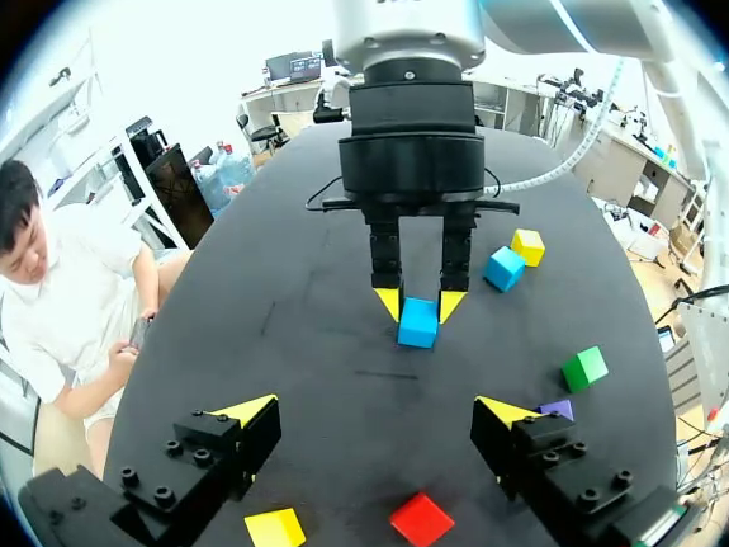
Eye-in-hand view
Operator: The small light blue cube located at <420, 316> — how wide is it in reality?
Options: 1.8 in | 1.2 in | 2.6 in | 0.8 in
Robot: 1.2 in
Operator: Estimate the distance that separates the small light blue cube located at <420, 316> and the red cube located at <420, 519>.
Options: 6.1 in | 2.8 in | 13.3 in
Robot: 6.1 in
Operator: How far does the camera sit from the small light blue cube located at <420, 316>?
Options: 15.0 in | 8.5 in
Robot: 8.5 in
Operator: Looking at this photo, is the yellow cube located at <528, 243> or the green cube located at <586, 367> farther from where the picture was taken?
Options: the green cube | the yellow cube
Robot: the yellow cube
